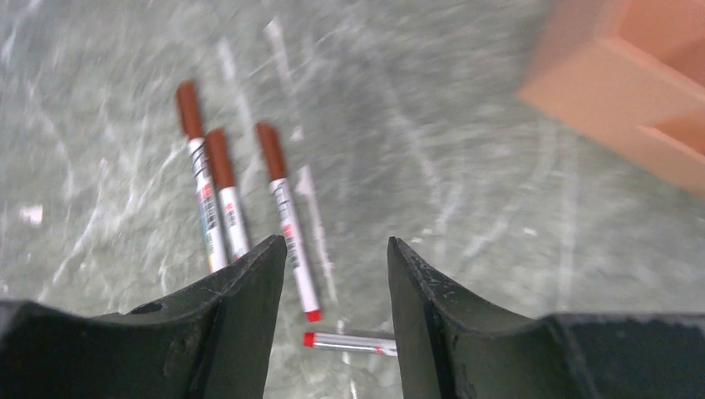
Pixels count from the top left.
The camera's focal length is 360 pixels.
Hey, is the hand aimed at the reddish-brown cap at pixel (216, 145) to within about 5 centimeters? Format: JSON
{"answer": false}
Hey, is the hand aimed at the red-brown cap at pixel (187, 99) to within about 4.7 centimeters? Format: JSON
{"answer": false}
Find the distance between the red-brown cap at pixel (187, 99) and the camera. Answer in centimetres. Format: JSON
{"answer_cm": 24.7}
How far to go forward till I'm level with the reddish-brown cap at pixel (216, 145), in centimetres? Format: JSON
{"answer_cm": 10.4}
